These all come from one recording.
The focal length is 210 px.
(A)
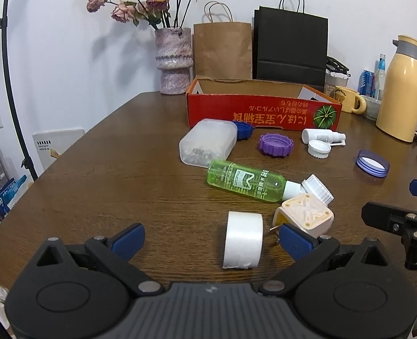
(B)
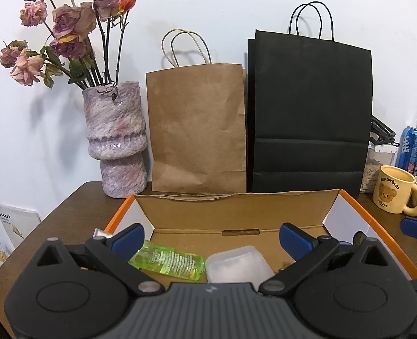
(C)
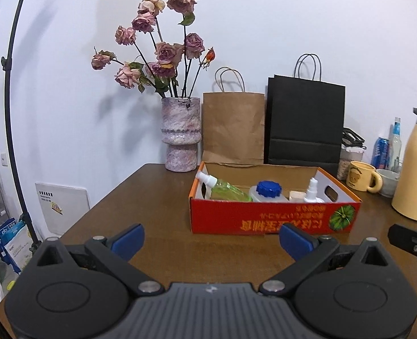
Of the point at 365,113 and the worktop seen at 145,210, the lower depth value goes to the worktop seen at 145,210.
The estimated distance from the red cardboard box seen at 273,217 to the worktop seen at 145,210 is 271 mm.
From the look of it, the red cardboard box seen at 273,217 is 350 mm from the camera.
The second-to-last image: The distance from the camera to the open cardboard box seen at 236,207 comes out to 309 mm.
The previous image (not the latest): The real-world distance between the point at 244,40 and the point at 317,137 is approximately 265 mm.
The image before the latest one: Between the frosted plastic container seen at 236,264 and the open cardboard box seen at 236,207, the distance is 110 mm.
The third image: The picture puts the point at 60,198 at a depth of 932 mm.
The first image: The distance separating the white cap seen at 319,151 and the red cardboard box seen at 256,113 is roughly 146 mm.
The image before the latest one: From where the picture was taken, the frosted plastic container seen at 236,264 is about 209 mm away.
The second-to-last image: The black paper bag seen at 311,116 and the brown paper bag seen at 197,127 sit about 222 mm from each other.
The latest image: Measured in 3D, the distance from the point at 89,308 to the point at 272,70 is 784 mm.
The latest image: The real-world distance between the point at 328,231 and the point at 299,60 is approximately 598 mm.
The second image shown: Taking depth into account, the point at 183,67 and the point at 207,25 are 125 mm apart.
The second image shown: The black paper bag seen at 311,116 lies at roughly 352 mm from the camera.
